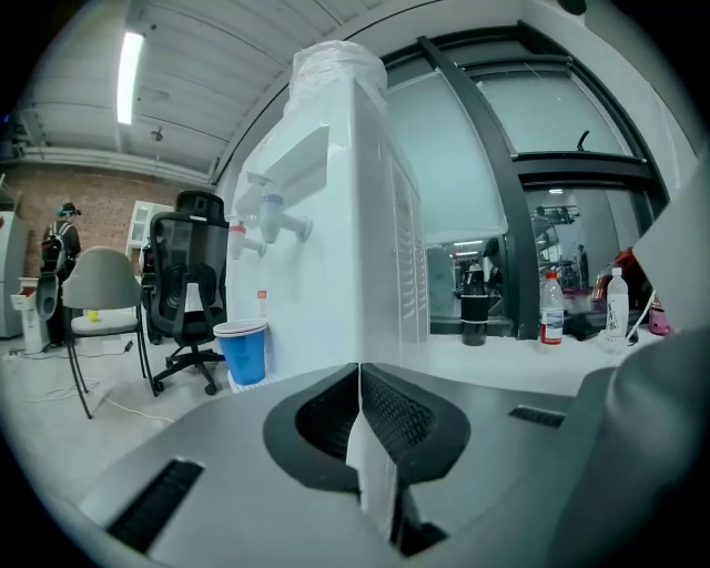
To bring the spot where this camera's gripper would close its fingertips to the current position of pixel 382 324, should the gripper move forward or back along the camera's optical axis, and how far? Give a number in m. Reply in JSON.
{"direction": "forward", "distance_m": 0.031}

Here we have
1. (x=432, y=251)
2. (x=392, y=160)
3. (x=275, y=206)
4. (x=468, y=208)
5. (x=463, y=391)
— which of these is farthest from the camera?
(x=432, y=251)

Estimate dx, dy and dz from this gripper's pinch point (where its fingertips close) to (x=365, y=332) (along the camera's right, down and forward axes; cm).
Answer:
(-0.1, -1.8, 0.8)

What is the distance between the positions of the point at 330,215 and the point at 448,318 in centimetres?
71.0

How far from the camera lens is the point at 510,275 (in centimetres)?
55.1

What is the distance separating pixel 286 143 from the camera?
6.15 inches

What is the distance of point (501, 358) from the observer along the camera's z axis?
352 millimetres

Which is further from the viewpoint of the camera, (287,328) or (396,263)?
(287,328)

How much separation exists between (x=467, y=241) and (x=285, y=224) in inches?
28.98

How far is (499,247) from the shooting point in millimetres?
575

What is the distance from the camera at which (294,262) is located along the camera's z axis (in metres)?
0.190

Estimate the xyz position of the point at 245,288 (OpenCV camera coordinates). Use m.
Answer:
(-0.187, 0.010, 0.253)

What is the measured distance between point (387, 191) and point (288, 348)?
216mm

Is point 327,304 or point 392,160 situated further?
point 392,160

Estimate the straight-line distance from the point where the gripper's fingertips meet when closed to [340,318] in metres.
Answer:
0.035

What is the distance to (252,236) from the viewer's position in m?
0.259

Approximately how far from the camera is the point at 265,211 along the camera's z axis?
5.51 inches

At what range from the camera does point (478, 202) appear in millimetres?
578

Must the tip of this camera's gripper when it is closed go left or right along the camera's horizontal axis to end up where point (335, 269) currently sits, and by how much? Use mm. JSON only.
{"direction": "left", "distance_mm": 22}

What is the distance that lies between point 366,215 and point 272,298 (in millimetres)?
171

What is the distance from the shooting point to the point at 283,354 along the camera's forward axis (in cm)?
19.8

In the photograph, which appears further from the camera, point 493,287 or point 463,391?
point 493,287

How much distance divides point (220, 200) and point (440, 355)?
1311mm

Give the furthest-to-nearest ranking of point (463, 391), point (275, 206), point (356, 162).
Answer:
point (275, 206)
point (356, 162)
point (463, 391)

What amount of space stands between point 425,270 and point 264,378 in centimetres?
31.3

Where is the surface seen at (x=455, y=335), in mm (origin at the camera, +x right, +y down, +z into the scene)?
(384, 203, 577)

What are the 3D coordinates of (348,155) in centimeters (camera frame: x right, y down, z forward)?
(-0.6, -10.1, 11.3)
